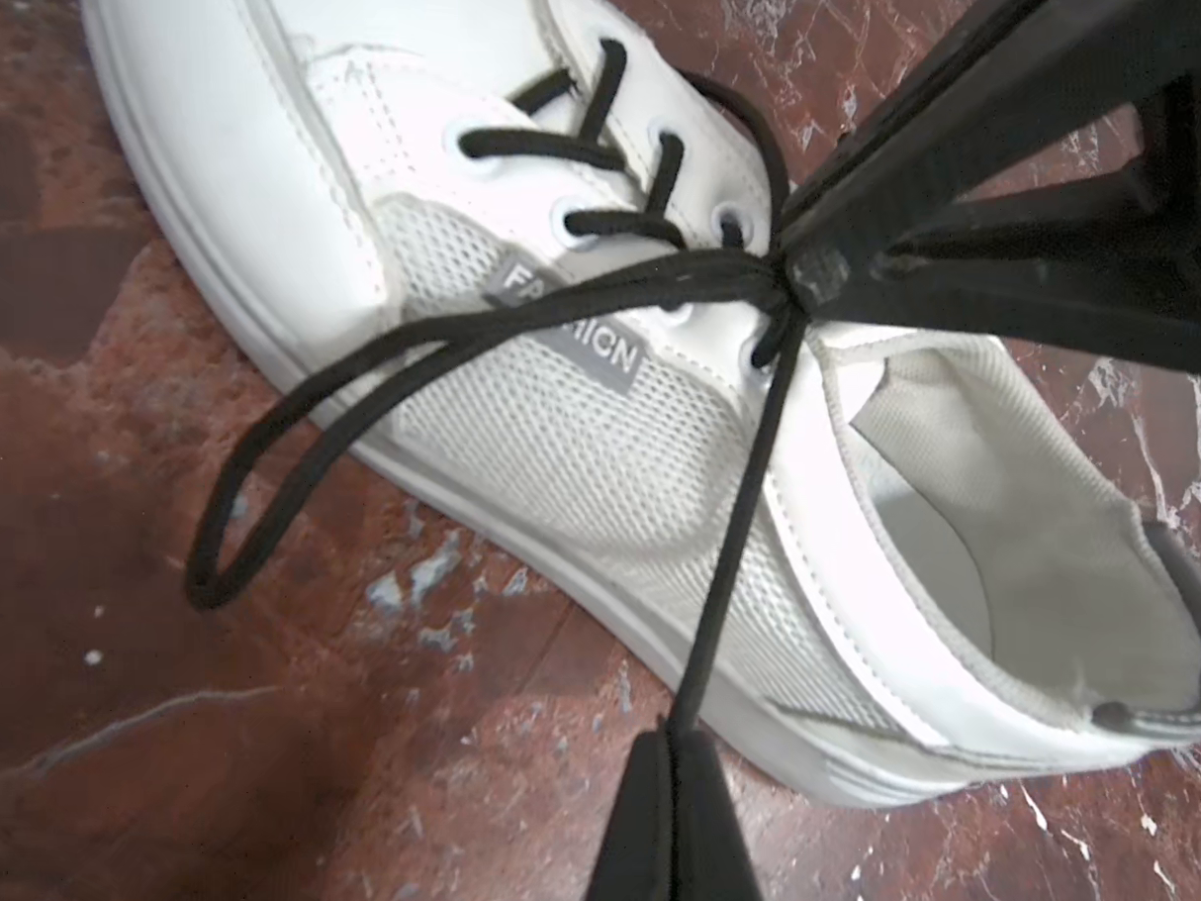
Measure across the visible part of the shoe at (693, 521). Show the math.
True size ≈ 18.9 cm
Endpoints: (95, 64), (1026, 776)
Size in the image = √((1026 - 95)² + (776 - 64)²) = 1172 px
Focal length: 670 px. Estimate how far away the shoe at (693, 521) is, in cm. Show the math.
Depth = focal length × true size / size in the image = 670 × 18.9 / 1172 = 10.8 cm
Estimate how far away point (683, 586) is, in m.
0.114
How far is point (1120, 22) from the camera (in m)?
0.073
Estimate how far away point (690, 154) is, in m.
0.125
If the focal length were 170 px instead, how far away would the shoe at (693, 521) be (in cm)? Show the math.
Depth = focal length × true size / size in the image = 170 × 18.9 / 1172 = 2.7 cm
